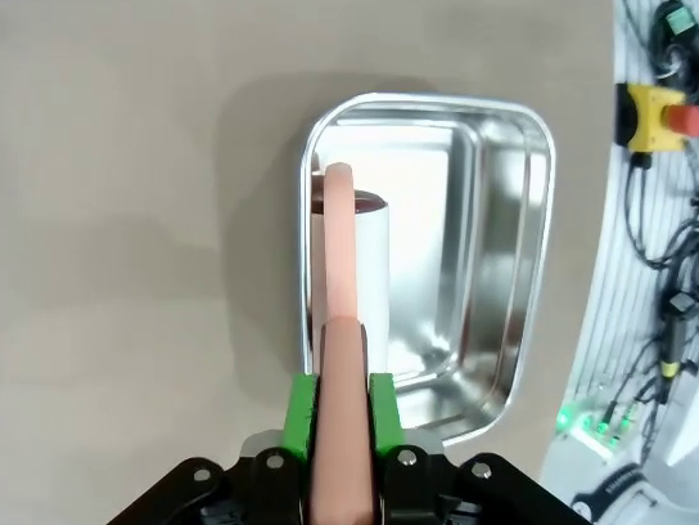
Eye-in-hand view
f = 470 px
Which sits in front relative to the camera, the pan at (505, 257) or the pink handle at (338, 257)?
pink handle

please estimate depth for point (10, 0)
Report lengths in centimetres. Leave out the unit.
15.1

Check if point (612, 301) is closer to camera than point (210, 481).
Nope

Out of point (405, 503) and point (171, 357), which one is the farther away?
point (171, 357)

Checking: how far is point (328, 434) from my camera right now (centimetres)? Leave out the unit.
11.9

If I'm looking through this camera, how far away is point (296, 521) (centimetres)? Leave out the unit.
8.5

